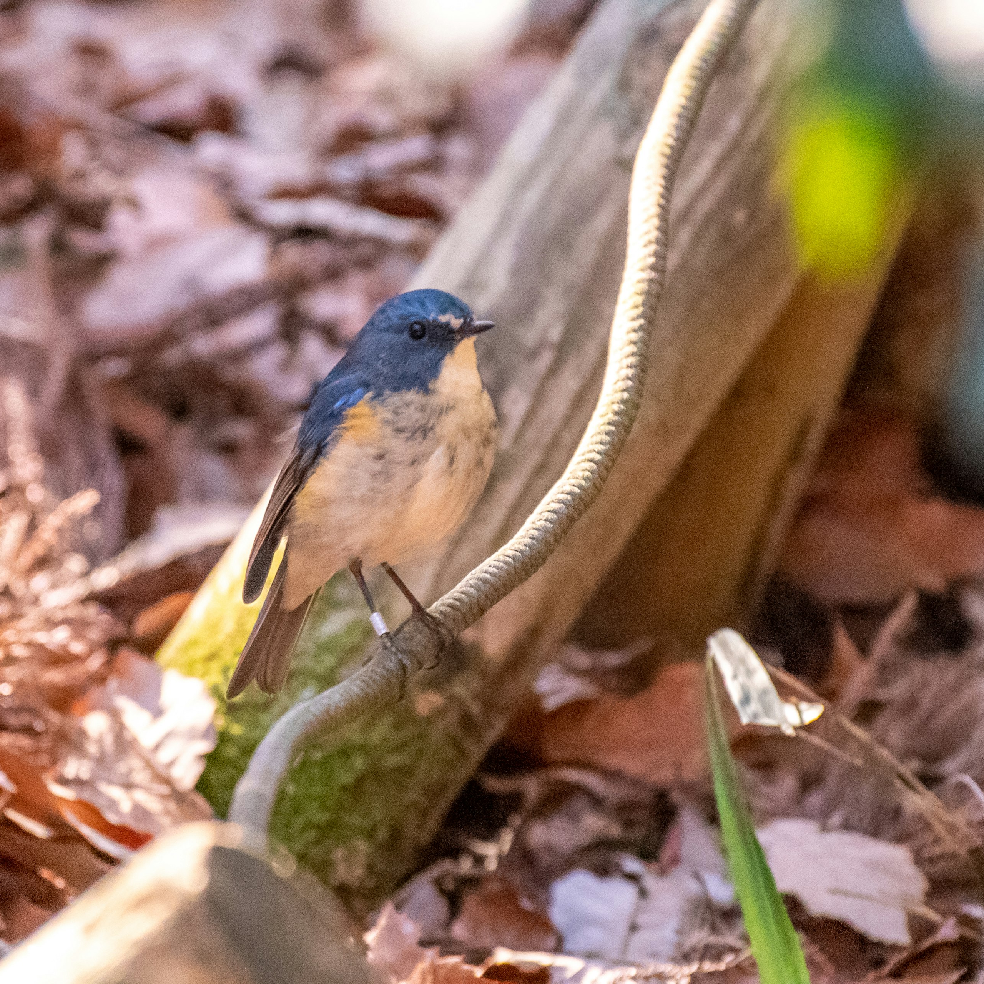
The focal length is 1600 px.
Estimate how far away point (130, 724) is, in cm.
50.4
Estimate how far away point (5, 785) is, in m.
0.520
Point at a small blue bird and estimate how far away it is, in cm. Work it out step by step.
Location: (373, 471)
Edges: (234, 695), (467, 306)
Size in the image = √((467 − 234)² + (695 − 306)²) = 453 px
Physical size ≈ 10.4 cm
Distance = focal length × physical size ÷ size in the image = 1600 × 10.4 ÷ 453 = 36.7 cm
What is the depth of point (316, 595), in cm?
38.4
